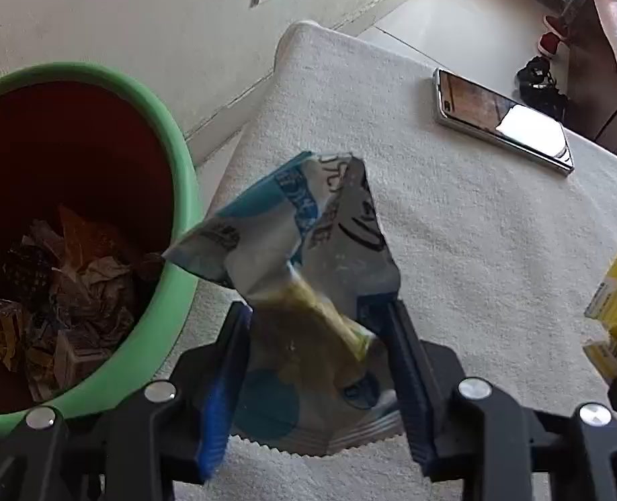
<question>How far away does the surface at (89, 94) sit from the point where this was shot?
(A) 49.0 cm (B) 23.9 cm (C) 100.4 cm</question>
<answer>B</answer>
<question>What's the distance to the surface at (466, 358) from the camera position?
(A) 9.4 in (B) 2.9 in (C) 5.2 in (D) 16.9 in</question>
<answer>A</answer>
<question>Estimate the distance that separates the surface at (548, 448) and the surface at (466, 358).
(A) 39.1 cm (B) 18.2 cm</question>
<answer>B</answer>
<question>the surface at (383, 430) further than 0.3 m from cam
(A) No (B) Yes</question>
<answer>A</answer>
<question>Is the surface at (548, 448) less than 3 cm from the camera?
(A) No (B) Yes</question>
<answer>A</answer>
